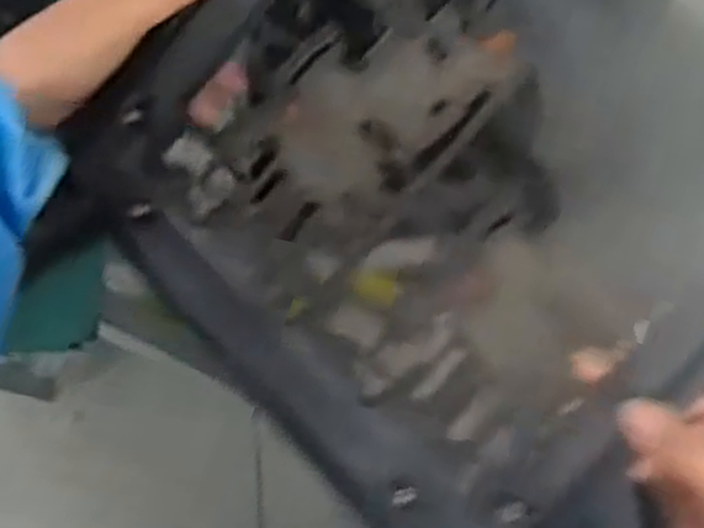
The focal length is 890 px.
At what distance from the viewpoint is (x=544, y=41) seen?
1.396ft

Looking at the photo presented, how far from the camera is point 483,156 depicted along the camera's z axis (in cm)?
43.8

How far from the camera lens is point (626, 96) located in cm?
40.4

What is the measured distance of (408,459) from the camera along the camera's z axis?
45.0 centimetres

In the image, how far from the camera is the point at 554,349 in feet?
1.384

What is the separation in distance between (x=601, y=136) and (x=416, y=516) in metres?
0.208

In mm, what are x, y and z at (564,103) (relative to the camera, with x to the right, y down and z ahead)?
(104, -78, 419)

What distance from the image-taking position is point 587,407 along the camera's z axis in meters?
0.412

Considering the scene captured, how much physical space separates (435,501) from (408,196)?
5.96 inches

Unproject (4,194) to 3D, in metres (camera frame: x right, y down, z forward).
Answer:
(-0.159, -0.034, 0.436)

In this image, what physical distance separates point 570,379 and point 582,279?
0.048 metres

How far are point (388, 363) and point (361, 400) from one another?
0.94 inches

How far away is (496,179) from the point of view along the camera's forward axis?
0.435 m

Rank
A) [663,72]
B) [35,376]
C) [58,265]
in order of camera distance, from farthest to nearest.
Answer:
[35,376], [58,265], [663,72]

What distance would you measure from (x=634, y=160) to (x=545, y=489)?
159 mm

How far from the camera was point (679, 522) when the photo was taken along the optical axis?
1.256 ft

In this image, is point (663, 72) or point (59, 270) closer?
point (663, 72)

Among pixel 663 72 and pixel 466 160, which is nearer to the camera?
pixel 663 72

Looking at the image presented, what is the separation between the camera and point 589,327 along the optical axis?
415 millimetres

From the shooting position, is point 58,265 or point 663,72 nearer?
point 663,72

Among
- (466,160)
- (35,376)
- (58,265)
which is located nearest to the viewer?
(466,160)

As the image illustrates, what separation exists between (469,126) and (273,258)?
0.407ft

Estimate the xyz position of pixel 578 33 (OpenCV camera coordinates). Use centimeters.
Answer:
(11.1, -11.2, 41.8)
